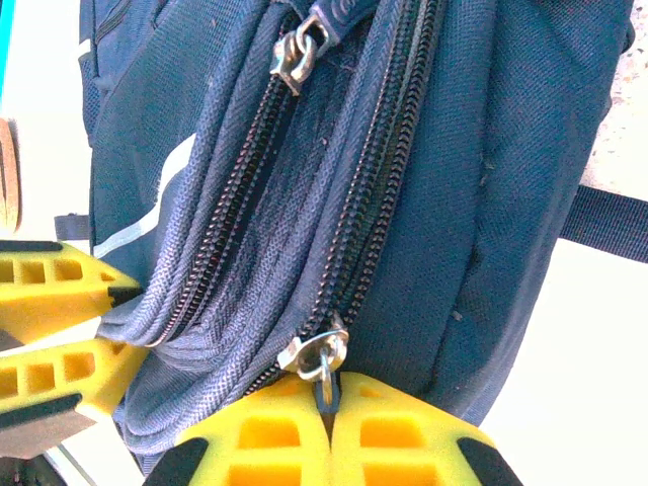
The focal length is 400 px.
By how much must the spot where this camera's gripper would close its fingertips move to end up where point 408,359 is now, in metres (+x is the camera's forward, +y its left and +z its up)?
(0.002, -0.018, 0.008)

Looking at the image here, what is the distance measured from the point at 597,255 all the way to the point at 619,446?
7.9cm

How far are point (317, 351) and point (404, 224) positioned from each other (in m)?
0.033

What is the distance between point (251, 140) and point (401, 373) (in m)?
0.064

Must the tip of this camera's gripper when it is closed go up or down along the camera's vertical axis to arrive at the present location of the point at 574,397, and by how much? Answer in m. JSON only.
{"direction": "down", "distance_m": 0.031}

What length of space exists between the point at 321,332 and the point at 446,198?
0.131 feet

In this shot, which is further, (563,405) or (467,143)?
(563,405)

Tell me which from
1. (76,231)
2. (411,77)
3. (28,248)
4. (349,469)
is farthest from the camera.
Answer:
(76,231)

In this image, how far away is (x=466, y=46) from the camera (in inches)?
3.26

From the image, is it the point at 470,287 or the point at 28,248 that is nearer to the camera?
the point at 470,287

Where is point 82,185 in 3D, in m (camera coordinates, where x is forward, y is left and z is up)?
(0.405, 0.250, 0.063)

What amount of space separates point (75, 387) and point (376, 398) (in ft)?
0.400

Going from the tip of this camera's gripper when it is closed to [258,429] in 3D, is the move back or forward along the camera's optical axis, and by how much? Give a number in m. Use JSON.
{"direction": "back", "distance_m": 0.022}

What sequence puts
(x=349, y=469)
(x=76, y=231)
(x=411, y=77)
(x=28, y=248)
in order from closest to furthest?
(x=349, y=469) → (x=411, y=77) → (x=28, y=248) → (x=76, y=231)

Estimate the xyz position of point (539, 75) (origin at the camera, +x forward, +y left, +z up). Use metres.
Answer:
(0.089, -0.048, 0.039)

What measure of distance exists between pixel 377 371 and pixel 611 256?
0.134 metres

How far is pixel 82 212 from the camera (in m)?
0.402

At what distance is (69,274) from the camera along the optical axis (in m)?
0.173

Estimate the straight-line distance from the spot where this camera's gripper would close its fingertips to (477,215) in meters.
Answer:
0.055

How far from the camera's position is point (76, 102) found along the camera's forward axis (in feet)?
1.376

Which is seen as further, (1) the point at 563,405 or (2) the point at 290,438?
(1) the point at 563,405

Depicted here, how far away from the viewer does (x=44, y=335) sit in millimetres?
184

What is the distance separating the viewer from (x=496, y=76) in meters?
0.090

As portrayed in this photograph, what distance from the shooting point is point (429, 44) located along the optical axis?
0.078 meters

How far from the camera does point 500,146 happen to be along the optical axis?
0.299 ft

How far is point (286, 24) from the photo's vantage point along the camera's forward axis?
0.082 meters

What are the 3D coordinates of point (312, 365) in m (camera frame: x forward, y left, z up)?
(0.077, 0.003, -0.023)
